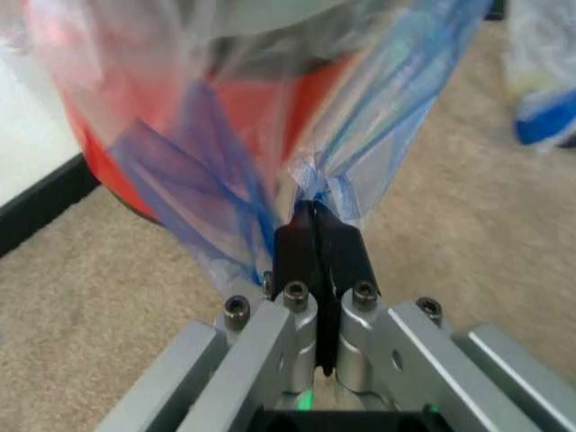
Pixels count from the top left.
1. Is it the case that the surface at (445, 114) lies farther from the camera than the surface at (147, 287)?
yes
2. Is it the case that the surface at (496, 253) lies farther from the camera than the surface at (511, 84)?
no
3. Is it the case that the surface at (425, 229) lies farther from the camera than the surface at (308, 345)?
yes
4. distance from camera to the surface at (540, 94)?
roughly 438 millimeters
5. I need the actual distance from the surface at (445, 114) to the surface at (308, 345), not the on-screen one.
roughly 533 millimeters
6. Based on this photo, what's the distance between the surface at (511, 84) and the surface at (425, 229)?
roughly 262 millimeters
